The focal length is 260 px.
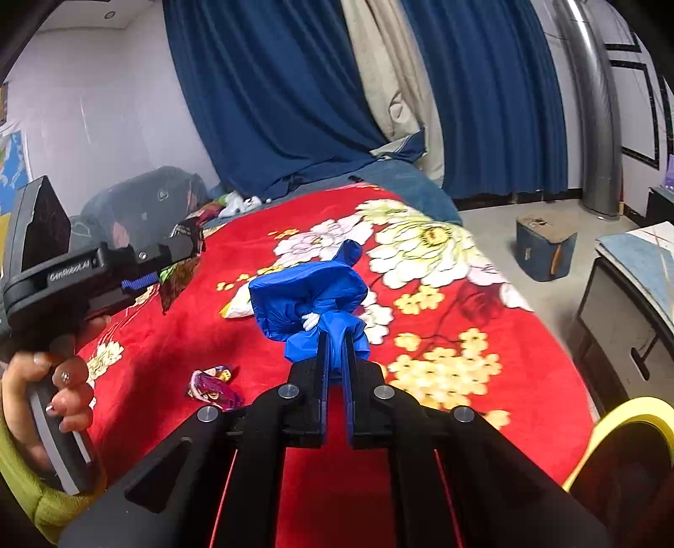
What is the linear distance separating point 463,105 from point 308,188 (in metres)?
1.16

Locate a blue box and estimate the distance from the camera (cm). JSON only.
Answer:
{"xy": [544, 249], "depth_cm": 84.1}

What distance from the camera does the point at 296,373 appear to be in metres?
0.09

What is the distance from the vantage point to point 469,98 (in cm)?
120.4

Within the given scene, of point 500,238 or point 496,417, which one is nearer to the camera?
point 496,417

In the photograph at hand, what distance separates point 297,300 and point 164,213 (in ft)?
5.53

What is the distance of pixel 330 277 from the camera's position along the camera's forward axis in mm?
123

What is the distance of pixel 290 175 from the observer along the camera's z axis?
1.47 meters

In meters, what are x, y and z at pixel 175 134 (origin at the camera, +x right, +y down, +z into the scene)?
(-1.222, -1.081, 1.466)

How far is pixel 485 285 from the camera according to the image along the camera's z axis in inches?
8.63

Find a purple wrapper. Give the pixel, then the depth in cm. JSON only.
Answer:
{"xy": [213, 382], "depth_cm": 17.9}

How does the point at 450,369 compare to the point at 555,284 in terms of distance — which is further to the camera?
the point at 555,284

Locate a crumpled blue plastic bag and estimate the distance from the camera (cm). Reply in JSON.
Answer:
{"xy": [310, 295], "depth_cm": 12.6}

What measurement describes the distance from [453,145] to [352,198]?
4.427 ft

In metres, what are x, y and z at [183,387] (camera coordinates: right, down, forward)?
(-0.155, 0.113, 0.213)

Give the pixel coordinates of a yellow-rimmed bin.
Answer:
[619,464]

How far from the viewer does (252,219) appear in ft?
1.99

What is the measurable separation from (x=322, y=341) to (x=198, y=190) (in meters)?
1.94

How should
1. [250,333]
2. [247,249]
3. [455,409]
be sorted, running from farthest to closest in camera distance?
[247,249] > [250,333] > [455,409]

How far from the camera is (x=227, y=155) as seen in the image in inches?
55.95

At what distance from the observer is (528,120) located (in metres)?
1.18
